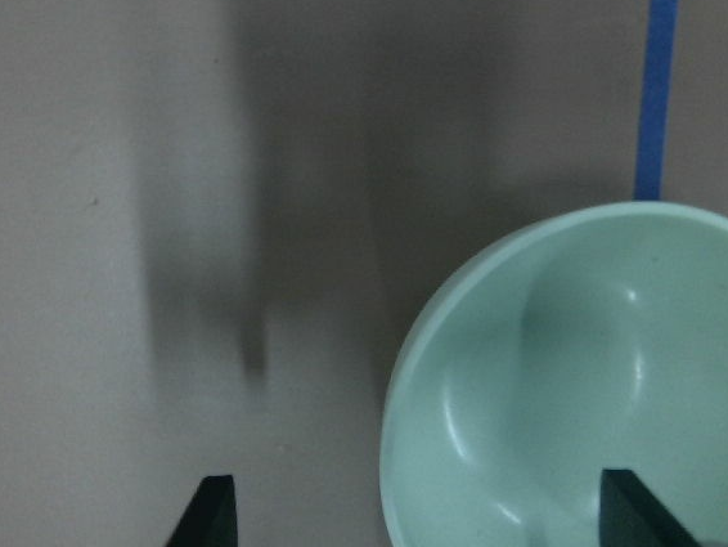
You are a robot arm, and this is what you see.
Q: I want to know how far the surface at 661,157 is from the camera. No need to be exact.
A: ~8 in.
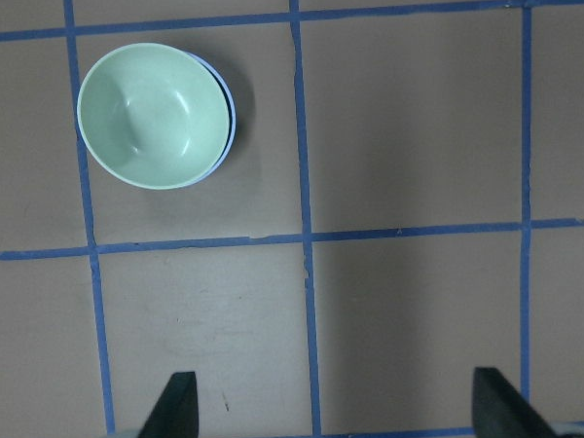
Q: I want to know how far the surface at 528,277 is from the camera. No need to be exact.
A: ~20 in.
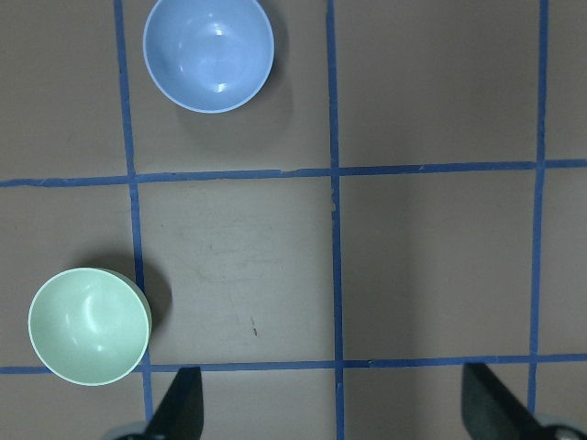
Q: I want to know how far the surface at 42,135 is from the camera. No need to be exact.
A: ~20 in.
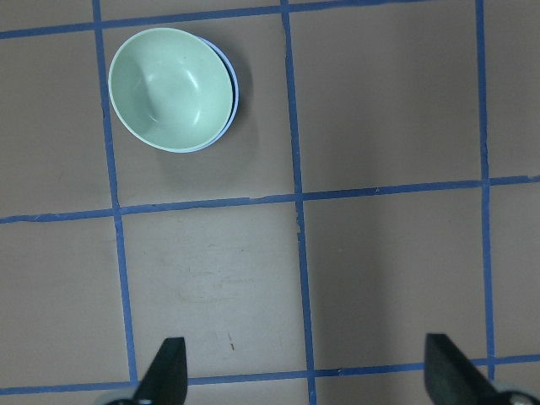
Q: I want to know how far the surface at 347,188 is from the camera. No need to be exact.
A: ~20 in.
